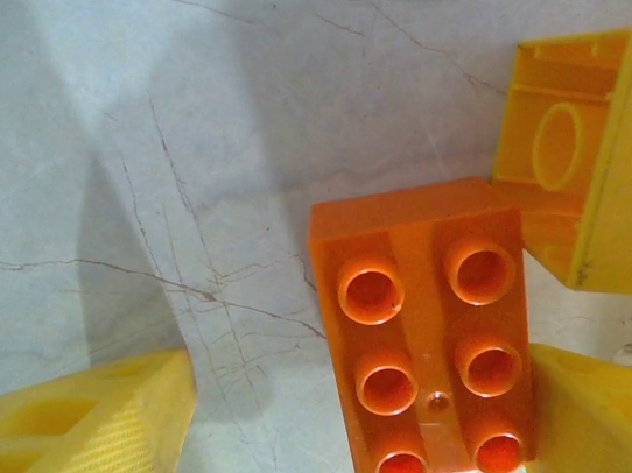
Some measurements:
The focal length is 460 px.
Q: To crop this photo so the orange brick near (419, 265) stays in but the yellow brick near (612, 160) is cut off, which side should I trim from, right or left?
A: right
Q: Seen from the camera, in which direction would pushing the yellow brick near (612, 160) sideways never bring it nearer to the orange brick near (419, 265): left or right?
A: right
